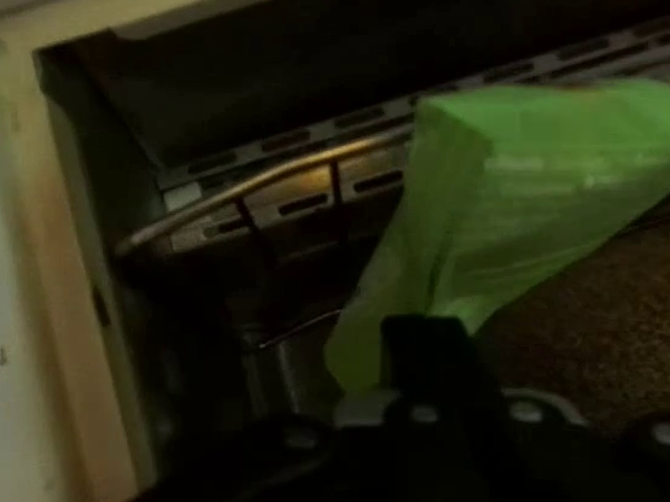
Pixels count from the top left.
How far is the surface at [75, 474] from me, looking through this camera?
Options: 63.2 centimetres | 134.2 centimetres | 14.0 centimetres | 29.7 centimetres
14.0 centimetres
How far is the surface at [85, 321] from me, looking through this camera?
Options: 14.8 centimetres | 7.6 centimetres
14.8 centimetres
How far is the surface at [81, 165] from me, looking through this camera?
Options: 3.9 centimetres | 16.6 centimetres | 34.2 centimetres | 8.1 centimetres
16.6 centimetres
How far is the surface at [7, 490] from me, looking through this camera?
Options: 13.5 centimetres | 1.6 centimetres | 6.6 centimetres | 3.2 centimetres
13.5 centimetres
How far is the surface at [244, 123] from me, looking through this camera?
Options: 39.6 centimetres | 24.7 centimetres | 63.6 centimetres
24.7 centimetres
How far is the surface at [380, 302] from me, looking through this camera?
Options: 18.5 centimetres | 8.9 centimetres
18.5 centimetres
